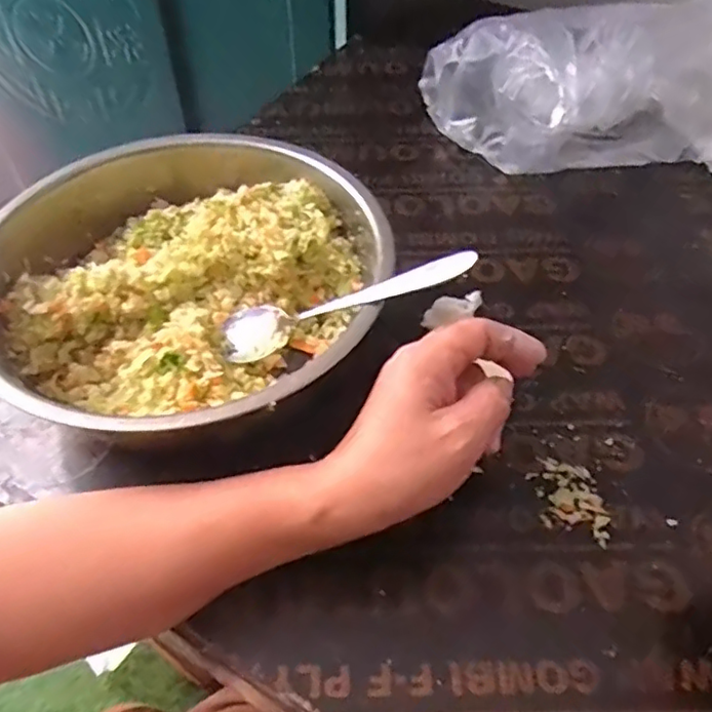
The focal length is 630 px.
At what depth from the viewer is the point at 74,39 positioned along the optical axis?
0.781 meters

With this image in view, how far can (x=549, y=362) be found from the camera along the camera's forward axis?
427 millimetres

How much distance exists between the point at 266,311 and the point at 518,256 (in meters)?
0.217

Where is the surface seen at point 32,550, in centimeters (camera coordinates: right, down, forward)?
(-15.0, 9.0, 29.3)

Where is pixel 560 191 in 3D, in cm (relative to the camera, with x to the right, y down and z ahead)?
(17.7, -14.2, 54.5)

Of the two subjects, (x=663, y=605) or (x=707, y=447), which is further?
(x=707, y=447)

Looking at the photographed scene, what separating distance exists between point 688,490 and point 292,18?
61.7cm

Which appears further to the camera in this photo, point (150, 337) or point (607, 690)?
point (150, 337)

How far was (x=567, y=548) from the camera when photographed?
13.71 inches

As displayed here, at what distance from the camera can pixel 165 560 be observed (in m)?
0.296

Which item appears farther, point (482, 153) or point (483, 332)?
point (482, 153)

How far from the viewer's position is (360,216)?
16.30 inches

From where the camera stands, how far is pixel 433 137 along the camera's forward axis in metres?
0.606

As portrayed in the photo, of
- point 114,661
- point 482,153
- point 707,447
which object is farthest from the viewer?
point 114,661

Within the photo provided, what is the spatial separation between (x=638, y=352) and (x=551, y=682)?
225mm

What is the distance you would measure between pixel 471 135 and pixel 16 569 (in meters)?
0.485

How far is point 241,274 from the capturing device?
433 mm

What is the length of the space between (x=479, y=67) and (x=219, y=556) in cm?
43.3

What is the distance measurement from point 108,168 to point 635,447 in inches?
15.41

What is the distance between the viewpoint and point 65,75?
824 mm

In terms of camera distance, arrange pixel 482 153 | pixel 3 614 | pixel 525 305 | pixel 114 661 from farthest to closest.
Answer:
pixel 114 661 > pixel 482 153 > pixel 525 305 > pixel 3 614

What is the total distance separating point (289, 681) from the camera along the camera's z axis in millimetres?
308

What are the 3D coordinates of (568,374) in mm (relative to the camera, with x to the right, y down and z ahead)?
(142, 13, 421)
